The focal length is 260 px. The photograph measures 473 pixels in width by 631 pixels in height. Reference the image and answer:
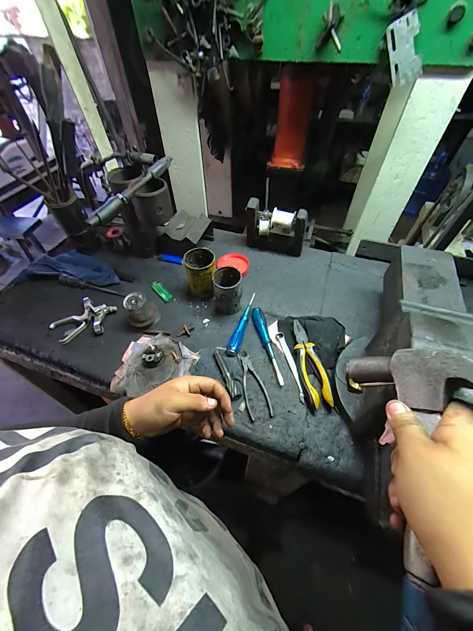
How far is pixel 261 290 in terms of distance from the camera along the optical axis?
0.696 m

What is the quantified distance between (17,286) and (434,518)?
953 millimetres

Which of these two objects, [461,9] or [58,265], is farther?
[58,265]

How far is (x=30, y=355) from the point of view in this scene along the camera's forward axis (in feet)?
2.045

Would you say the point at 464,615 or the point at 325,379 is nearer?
the point at 464,615

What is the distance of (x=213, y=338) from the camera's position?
616 mm

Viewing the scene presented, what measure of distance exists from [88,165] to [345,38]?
0.709 m

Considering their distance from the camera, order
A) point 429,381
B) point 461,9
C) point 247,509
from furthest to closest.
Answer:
point 247,509
point 461,9
point 429,381

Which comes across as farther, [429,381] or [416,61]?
[416,61]

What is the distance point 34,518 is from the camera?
0.512 ft

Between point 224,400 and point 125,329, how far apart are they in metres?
0.423

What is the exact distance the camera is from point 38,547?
143 mm

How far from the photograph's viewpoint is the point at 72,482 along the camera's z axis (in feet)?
0.609

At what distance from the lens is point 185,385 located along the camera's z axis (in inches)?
13.19

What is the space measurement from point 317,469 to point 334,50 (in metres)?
0.812

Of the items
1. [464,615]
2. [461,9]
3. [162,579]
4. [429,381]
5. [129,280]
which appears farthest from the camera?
[129,280]

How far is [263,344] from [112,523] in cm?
44.2

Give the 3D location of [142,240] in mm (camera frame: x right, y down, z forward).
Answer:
(-274, -218, 743)

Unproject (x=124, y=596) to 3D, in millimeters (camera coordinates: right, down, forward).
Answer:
(-62, 154, 144)

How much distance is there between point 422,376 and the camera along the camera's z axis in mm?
213

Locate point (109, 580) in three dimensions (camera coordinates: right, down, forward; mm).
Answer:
(-72, 150, 148)

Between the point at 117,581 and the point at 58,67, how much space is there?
0.966 metres

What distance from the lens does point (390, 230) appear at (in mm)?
815
